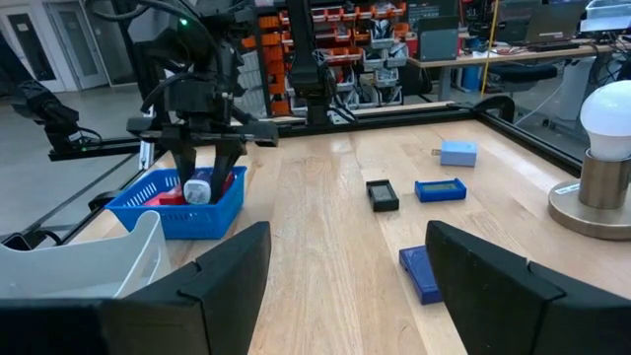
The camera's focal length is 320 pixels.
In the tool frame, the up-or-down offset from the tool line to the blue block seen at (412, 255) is 5.0 in down.
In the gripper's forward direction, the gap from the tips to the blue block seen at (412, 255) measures 6.7 in.
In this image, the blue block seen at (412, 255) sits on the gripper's right.
